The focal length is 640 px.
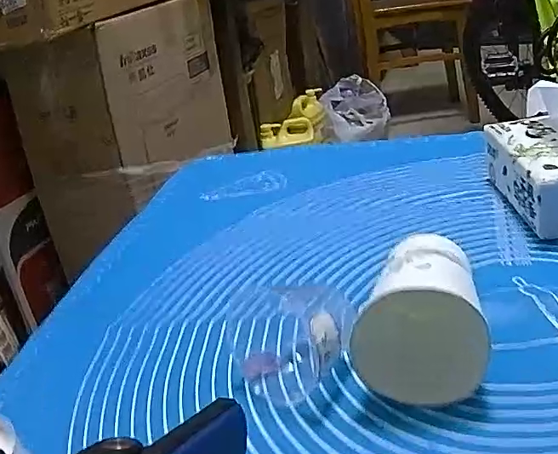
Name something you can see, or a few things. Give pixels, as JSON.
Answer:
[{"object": "clear plastic wrapper", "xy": [299, 340]}]

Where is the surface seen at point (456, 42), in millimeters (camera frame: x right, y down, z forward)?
(627, -686, 2207)

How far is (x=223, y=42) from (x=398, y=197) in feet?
3.149

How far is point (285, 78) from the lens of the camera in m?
1.839

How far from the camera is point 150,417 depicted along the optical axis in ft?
1.111

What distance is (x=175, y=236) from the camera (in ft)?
1.809

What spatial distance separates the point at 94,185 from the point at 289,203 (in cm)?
64.4

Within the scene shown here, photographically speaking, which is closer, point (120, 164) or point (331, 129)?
point (120, 164)

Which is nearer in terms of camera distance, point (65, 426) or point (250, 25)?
point (65, 426)

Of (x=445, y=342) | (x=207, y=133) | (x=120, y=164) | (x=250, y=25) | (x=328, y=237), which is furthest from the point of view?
(x=250, y=25)

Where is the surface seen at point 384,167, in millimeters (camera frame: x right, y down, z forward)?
(99, -57, 599)

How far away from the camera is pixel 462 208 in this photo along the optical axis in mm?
491

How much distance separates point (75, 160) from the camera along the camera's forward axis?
3.630ft

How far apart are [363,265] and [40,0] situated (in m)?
0.722

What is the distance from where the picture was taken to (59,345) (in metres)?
0.425

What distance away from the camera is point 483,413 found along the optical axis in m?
0.285

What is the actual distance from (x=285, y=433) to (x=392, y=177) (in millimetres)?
320

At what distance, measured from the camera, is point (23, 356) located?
42.1 cm
